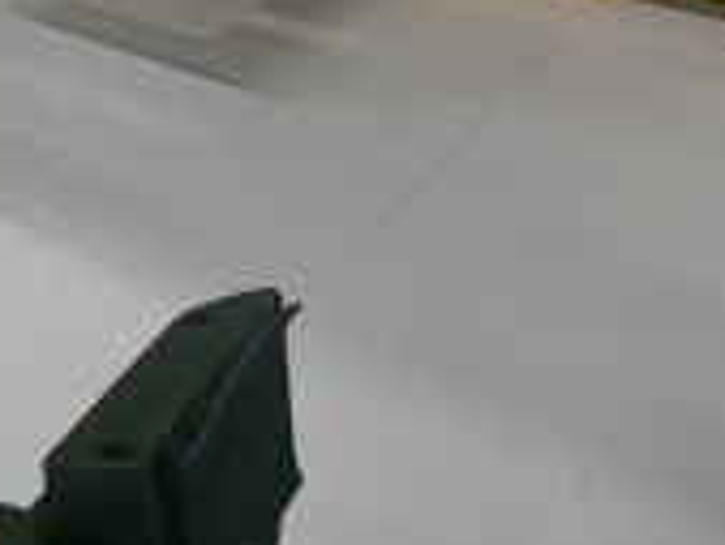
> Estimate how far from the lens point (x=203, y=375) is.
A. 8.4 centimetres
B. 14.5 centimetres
A
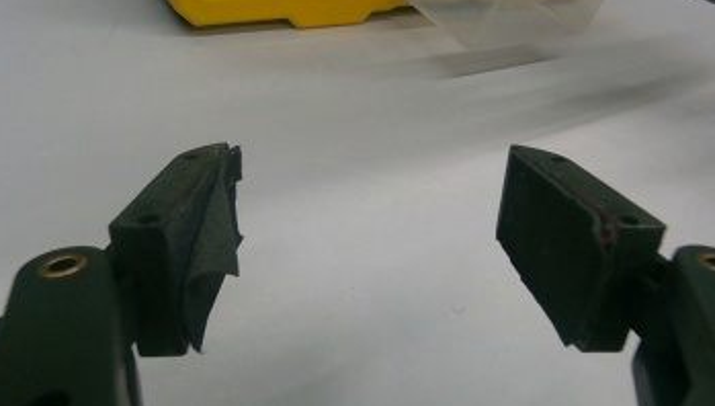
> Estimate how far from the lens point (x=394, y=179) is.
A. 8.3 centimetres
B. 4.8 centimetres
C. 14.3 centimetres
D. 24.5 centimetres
D
